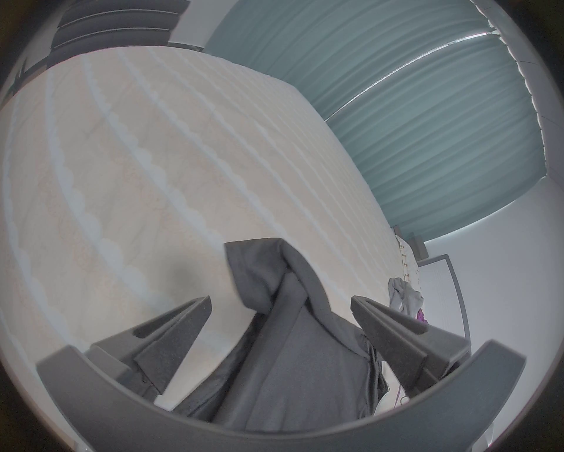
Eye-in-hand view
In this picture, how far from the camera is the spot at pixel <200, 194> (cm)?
Around 14.8 centimetres.
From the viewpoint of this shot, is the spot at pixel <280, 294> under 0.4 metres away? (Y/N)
Y
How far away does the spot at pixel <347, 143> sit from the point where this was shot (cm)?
Roughly 119.6 centimetres from the viewpoint.
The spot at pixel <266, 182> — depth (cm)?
22.9 centimetres.
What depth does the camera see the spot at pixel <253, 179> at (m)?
Depth: 0.211 metres.
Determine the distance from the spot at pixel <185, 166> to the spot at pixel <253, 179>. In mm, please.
About 95 millimetres apart.
